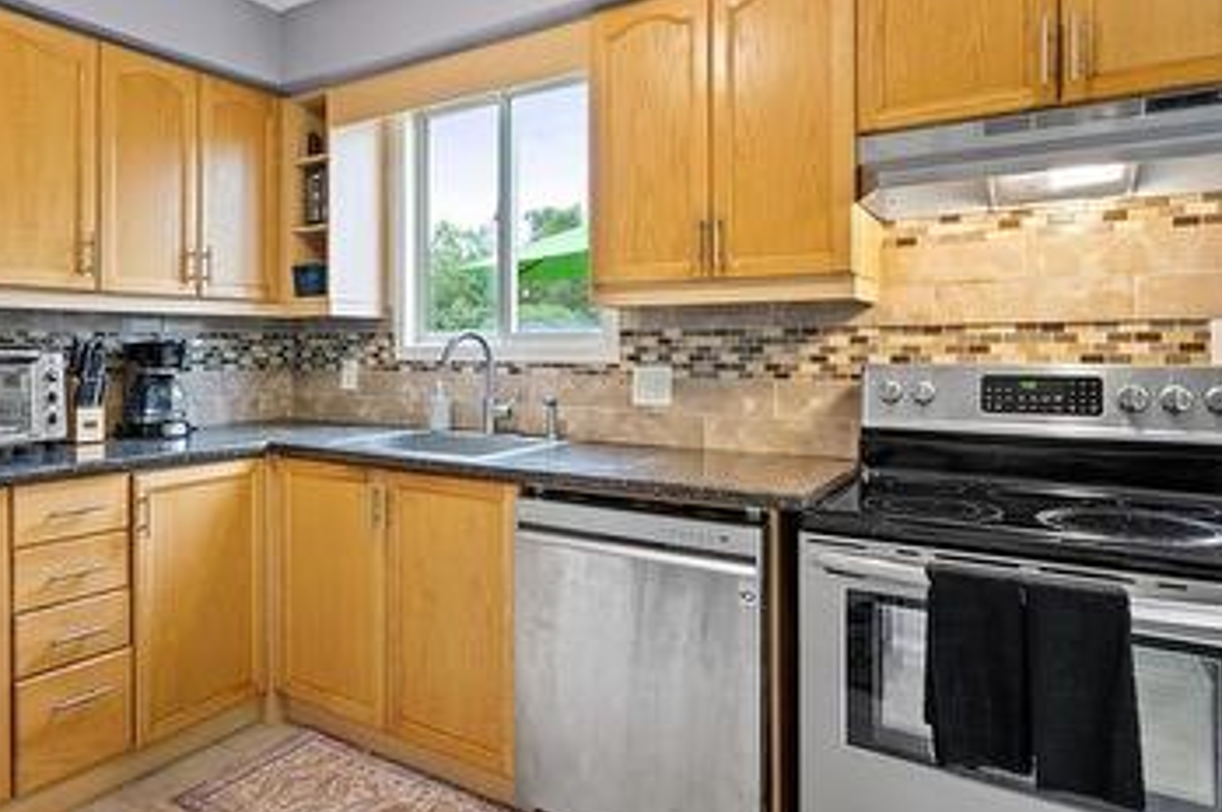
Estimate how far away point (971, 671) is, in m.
1.428
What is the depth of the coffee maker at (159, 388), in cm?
273.6
